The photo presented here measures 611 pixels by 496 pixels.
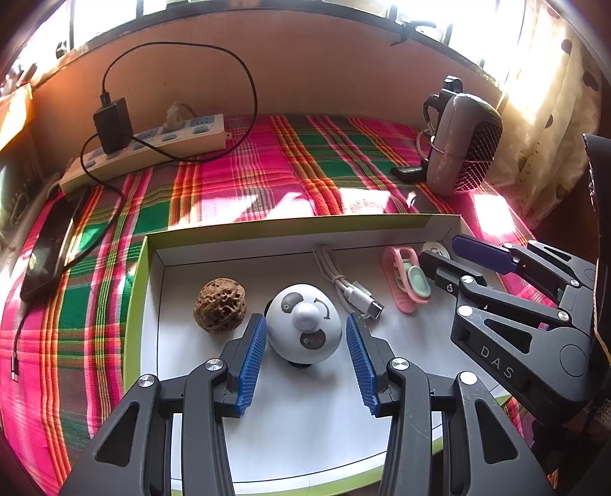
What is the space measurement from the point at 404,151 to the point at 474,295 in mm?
294

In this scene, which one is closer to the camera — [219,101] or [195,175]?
[195,175]

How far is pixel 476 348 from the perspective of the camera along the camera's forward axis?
0.076m

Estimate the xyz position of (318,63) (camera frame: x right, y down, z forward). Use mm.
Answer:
(21, -320, 285)

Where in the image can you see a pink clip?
(404, 282)

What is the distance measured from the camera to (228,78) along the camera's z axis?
272mm

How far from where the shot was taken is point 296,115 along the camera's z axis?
1.139ft

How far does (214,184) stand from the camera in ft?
0.687

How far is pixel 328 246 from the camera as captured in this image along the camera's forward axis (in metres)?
0.163

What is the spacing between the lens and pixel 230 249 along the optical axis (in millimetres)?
148

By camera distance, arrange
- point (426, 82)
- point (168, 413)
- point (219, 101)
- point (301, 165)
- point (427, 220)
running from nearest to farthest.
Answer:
point (168, 413), point (427, 220), point (301, 165), point (219, 101), point (426, 82)

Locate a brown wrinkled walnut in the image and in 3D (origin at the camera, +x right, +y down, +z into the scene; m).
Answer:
(219, 305), at (-0.043, 0.023, 0.112)

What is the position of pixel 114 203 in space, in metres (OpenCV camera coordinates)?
(-0.206, -0.060, 0.187)

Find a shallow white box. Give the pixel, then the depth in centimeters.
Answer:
[152, 267], 12.6 centimeters

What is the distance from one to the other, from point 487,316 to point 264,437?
12.4 cm

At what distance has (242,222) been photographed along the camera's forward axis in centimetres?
13.4

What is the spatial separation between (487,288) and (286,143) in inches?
10.75

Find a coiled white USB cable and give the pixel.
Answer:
[351,289]

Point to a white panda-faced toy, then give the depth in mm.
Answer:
[303, 324], 115 mm

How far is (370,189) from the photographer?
233mm

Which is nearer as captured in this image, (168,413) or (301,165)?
(168,413)

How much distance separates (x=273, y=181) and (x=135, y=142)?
0.681ft
